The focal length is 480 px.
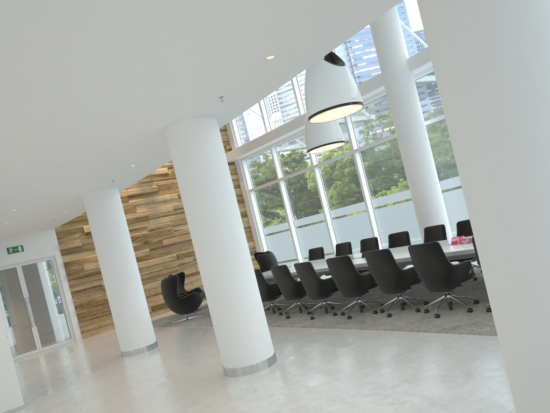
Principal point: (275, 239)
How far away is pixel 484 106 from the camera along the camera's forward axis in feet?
8.17

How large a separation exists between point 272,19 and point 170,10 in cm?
83

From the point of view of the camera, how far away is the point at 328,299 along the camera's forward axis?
9412 mm

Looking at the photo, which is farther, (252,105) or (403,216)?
(403,216)

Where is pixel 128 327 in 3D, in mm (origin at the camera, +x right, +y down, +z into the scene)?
(-2658, 1600, 8649)

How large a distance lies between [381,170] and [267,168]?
4496mm

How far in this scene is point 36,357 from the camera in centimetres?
1168

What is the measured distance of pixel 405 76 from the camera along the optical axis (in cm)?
1043

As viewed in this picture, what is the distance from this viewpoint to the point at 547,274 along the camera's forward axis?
2439 mm

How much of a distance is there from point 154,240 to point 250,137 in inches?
186

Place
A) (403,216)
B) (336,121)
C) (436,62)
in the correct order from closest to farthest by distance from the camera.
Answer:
(436,62), (336,121), (403,216)

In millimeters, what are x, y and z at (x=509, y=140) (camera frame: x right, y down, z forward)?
(1203, -510, 2444)

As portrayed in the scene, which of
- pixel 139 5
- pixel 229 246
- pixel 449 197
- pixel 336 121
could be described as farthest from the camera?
pixel 449 197

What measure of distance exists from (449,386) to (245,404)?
1.92 metres

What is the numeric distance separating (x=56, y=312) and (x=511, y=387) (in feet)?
40.8

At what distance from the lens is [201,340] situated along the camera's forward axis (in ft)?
27.9

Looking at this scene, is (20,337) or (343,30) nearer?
(343,30)

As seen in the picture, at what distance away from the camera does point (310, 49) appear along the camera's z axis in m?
4.37

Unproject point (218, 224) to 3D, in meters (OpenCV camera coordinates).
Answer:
(-0.67, -0.18, 5.60)

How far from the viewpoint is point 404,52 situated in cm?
1048

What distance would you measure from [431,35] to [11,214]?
872 cm

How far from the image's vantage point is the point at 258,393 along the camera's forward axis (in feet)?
15.9

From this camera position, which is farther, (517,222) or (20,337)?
(20,337)
